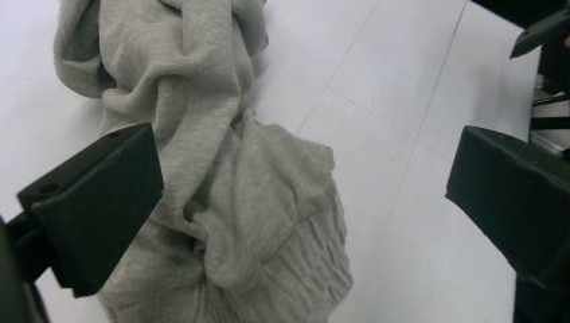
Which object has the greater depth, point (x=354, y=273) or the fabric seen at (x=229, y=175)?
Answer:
point (x=354, y=273)
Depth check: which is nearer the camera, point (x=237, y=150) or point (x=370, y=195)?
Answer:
point (x=237, y=150)
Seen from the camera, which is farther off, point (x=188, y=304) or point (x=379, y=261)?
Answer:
point (x=379, y=261)
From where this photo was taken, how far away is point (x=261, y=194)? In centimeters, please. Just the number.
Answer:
13.1
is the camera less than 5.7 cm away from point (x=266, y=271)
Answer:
Nope.
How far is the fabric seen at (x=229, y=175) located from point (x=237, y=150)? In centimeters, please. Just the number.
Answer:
1.4
